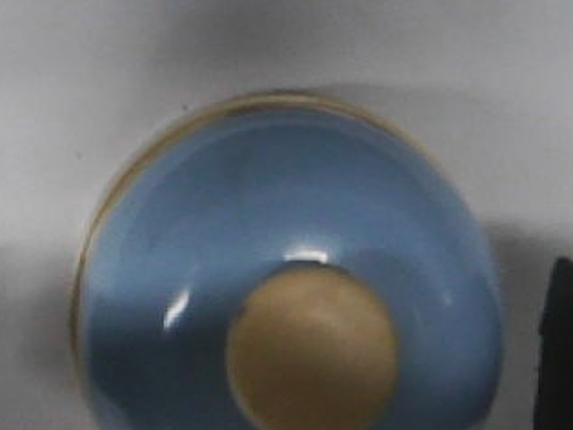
(1) Is the separation between point (317,148) and the camera under 6 cm? Answer in JSON.
Solution: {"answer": false}
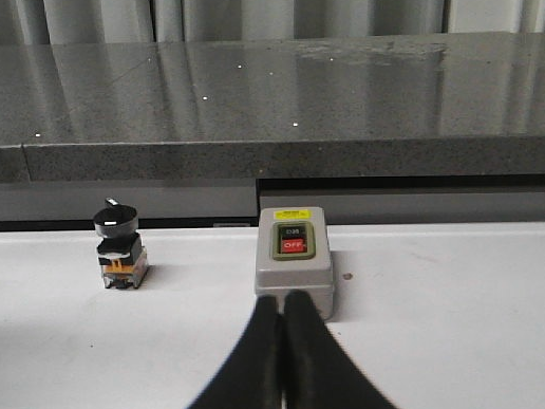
(2) Is the separation between point (264,385) and the camera under 11 cm? Answer in JSON.
Solution: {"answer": true}
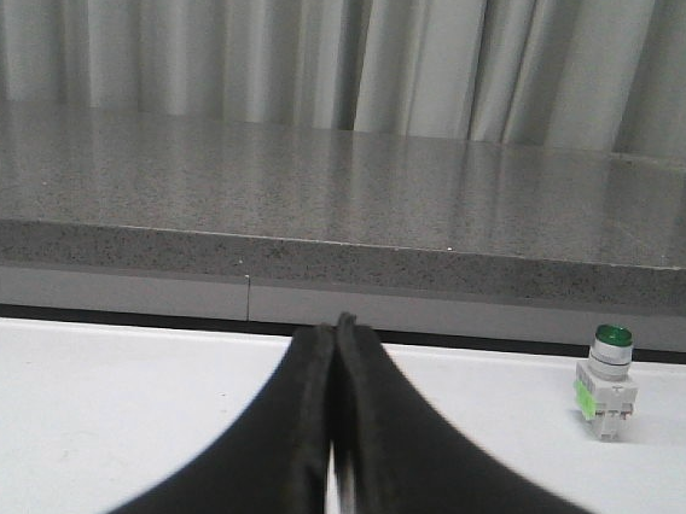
(3) Is the separation between point (292,485) and the camera under 10 cm? Answer in JSON.
Solution: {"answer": true}
